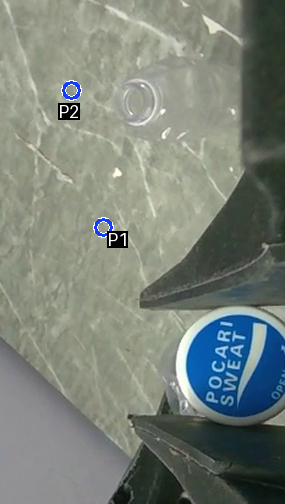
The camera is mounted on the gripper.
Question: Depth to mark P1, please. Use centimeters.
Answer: Approximately 67 cm.

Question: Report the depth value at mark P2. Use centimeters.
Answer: Looks like 65 cm.

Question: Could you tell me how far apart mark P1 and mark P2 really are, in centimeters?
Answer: My estimate is 16 cm.

